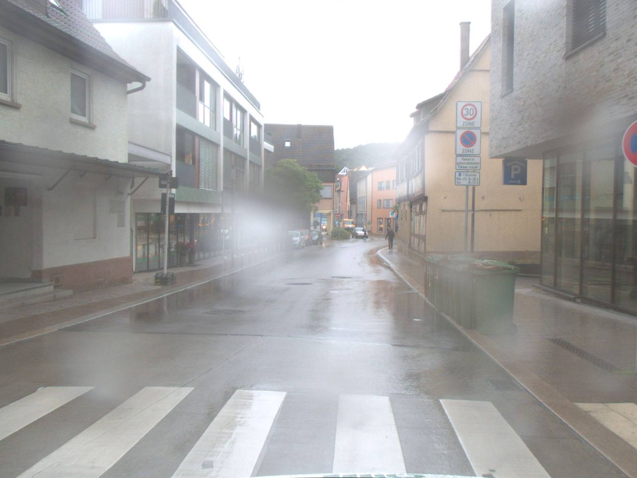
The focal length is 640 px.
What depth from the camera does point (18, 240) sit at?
1433 cm

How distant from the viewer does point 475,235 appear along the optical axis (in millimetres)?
30008

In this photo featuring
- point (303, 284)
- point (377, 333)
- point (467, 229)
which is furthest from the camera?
point (467, 229)

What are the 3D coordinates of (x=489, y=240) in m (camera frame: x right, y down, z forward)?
(8.04, 0.06, 29.99)

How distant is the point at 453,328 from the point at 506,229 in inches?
739

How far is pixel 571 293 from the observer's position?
49.0ft

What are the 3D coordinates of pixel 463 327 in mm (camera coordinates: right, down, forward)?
(2504, 1452, 11050)

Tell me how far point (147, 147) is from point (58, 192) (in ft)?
31.8

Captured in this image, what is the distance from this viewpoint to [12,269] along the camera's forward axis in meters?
14.4

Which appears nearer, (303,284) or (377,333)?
(377,333)

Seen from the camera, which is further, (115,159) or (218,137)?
(218,137)

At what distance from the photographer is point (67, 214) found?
51.5 feet

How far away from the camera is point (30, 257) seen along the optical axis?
14.6 m

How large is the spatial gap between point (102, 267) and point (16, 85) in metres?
5.33

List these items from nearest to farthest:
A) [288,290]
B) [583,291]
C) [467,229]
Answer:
[583,291]
[288,290]
[467,229]

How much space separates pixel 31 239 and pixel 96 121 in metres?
3.99

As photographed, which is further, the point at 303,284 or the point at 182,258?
the point at 182,258

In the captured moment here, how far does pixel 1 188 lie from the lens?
47.0ft

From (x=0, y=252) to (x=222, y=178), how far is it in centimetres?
1936

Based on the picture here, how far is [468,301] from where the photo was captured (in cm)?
1091

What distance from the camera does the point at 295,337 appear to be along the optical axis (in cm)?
954

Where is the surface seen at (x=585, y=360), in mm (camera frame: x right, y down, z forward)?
(3376, 1467, 8036)

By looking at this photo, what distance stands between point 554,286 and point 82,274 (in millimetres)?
11965
